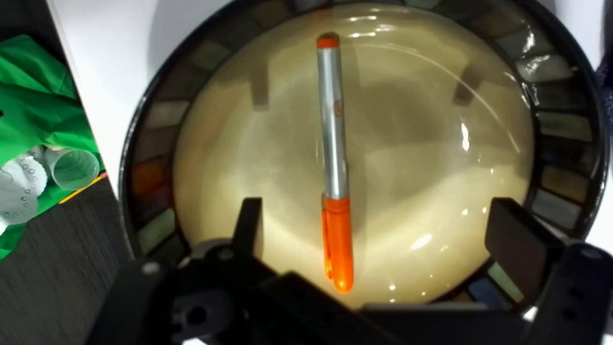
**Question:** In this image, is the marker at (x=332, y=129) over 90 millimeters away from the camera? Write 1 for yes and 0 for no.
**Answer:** 1

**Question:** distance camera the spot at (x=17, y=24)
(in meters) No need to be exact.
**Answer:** 0.78 meters

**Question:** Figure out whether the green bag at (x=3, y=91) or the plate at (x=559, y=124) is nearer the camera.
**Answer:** the plate

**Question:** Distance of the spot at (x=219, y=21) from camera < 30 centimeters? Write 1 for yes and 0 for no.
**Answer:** 1

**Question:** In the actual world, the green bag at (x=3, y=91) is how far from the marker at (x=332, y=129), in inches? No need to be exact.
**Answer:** 29 inches

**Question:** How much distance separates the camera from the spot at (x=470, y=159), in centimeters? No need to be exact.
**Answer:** 22 centimeters

